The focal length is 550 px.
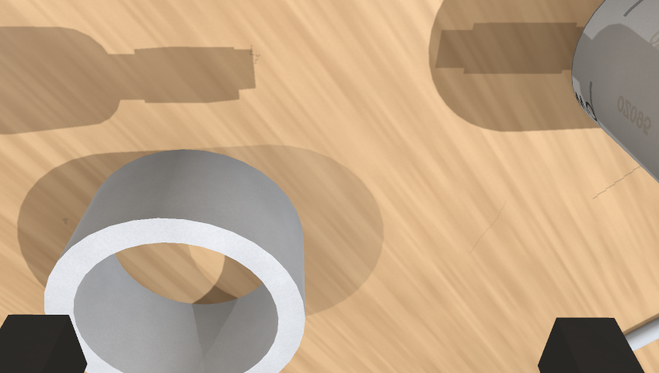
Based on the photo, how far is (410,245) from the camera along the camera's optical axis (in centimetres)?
25.7

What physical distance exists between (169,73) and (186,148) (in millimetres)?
32

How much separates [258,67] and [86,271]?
0.315 ft

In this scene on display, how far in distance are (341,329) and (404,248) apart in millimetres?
59

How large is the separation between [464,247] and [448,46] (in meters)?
0.099

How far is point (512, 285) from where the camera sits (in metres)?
0.274

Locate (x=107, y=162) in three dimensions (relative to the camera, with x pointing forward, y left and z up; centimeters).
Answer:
(22.6, 9.1, 1.0)

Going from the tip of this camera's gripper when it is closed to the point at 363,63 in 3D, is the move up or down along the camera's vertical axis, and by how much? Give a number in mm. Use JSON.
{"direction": "up", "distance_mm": 74}

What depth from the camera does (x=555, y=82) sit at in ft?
0.712

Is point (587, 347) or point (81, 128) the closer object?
point (587, 347)

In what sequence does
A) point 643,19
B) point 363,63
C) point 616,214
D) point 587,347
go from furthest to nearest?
point 616,214
point 363,63
point 643,19
point 587,347

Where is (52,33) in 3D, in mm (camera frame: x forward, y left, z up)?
(197, 99, 55)

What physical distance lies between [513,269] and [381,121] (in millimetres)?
106

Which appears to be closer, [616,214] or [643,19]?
[643,19]

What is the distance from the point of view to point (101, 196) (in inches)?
8.38

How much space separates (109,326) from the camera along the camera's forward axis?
0.756 feet

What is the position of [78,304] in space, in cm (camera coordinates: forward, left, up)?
(20.9, 9.5, -4.5)

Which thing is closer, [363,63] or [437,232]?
[363,63]

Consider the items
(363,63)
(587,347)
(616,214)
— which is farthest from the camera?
(616,214)

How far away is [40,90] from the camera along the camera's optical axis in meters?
0.208

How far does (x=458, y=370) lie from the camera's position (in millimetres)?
306

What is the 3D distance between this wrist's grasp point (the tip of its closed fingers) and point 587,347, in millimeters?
45

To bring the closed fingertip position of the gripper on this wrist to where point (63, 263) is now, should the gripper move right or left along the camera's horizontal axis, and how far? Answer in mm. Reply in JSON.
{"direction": "left", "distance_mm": 90}

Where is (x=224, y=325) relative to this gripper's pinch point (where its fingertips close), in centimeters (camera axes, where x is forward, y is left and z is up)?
(15.9, 4.6, -3.7)

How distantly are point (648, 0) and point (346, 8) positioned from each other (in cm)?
9.9

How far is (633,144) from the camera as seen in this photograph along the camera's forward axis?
6.93 inches

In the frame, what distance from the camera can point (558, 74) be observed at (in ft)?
0.706
